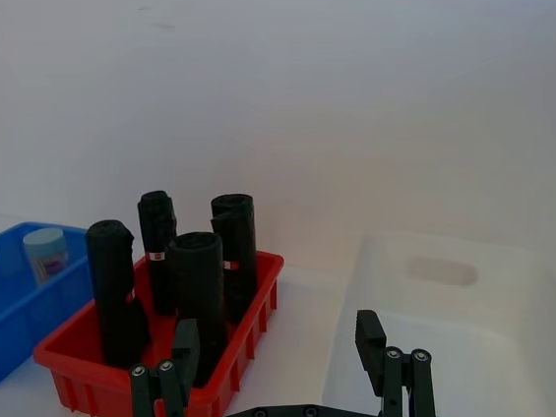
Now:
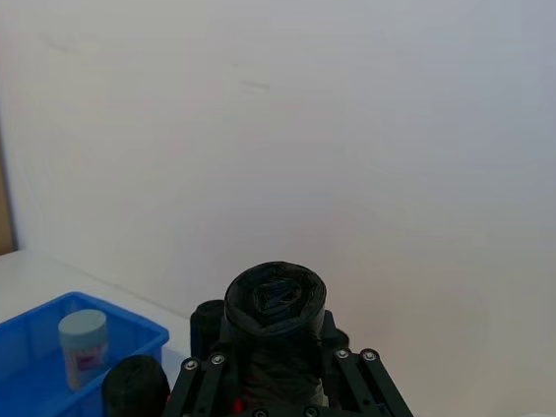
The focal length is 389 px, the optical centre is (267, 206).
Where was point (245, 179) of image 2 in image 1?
[163, 108]
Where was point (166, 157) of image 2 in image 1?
[91, 97]
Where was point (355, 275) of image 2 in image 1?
[259, 172]
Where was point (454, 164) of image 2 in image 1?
[315, 76]
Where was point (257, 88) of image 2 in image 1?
[163, 29]
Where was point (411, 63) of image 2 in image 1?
[278, 2]
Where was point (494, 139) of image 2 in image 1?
[338, 55]
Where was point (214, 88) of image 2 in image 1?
[126, 31]
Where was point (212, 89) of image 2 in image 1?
[124, 32]
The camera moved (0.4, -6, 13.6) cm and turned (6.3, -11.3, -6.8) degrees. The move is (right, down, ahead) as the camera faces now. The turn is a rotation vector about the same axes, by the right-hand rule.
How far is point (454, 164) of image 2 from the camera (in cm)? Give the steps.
Same point in image 1: (315, 76)
Lens distortion: small
Without the rotation = (315, 76) rotated by (-6.3, 11.3, 6.8) degrees = (406, 128)
Disparity in x = 406 − 454 = -48 px
Pixels from centre = 406 − 267 = 139 px
Depth = (focal length × move right − pixels from centre × move ahead) / disparity = (389 × 0.4 − 139 × 13.6) / (-48) = (155.6 − 1890.4) / (-48) = -1734.8 / (-48) = 36.1 cm
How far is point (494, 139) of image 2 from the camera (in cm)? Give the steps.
Same point in image 1: (338, 55)
Lens distortion: small
Without the rotation = (338, 55) rotated by (-6.3, 11.3, 6.8) degrees = (433, 109)
Disparity in x = 433 − 494 = -61 px
Pixels from centre = 433 − 267 = 166 px
Depth = (focal length × move right − pixels from centre × move ahead) / disparity = (389 × 0.4 − 166 × 13.6) / (-61) = (155.6 − 2257.6) / (-61) = -2102 / (-61) = 34.5 cm
